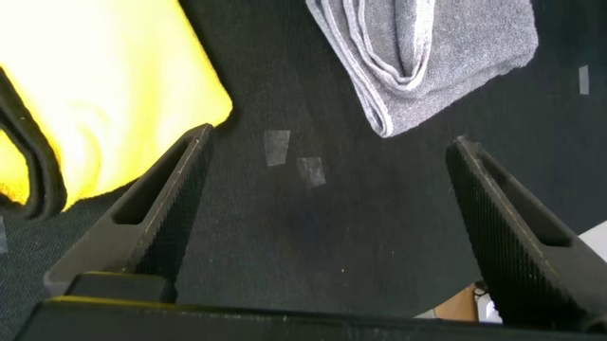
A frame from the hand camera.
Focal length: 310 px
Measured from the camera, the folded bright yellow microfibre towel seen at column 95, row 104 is 6.5 inches away.
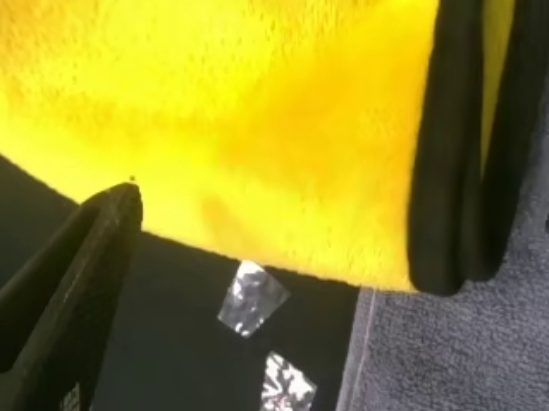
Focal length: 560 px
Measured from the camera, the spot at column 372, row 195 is 5.1 inches away.
